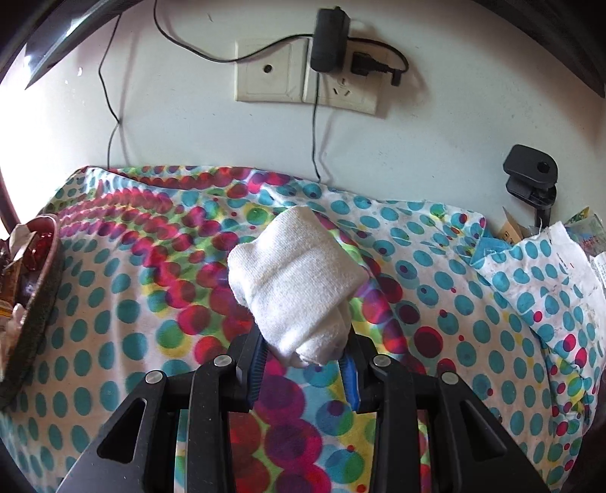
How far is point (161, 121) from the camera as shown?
0.853ft

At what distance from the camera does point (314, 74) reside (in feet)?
0.646

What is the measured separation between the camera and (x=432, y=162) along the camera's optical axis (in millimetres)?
249

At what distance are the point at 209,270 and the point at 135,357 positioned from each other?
102 mm

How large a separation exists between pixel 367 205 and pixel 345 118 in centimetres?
11.3

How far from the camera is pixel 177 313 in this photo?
0.164 m

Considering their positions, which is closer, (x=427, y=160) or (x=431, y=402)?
(x=431, y=402)

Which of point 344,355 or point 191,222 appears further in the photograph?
point 191,222

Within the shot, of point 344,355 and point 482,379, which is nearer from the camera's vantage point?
point 344,355

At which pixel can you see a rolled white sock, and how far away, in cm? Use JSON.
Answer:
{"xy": [299, 281], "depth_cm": 8.9}

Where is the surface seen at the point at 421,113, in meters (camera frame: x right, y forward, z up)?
(0.140, 0.209, 0.169)

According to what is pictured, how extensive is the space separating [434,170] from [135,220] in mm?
396

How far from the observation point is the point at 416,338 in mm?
164

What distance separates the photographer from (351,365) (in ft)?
0.256

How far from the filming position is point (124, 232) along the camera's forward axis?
0.224m

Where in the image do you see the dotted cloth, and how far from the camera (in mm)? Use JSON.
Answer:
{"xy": [114, 303], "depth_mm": 158}

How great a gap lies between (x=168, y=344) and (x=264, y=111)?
0.270 metres

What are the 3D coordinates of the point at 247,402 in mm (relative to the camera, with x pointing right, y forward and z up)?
(-18, 65, -48)

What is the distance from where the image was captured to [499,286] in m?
0.188
